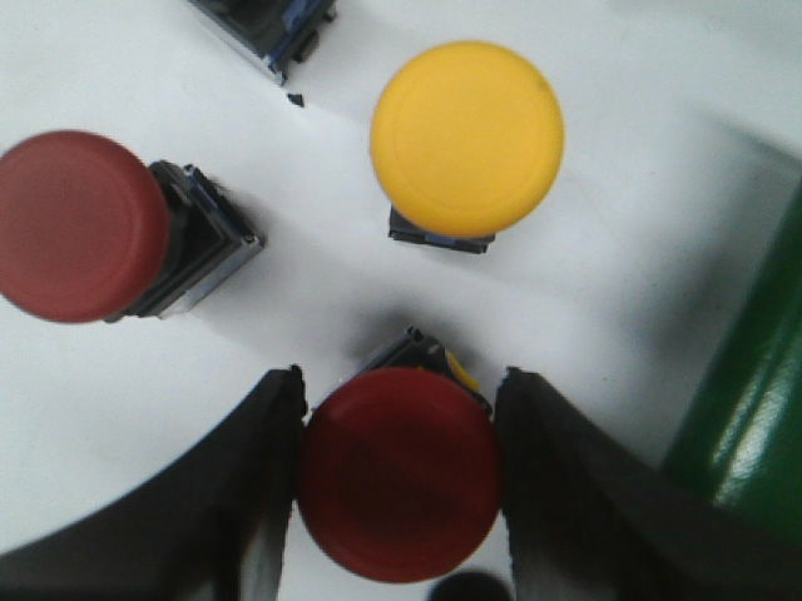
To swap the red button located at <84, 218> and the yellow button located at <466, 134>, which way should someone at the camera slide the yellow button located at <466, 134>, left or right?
left
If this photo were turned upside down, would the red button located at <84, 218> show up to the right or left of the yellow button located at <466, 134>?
right
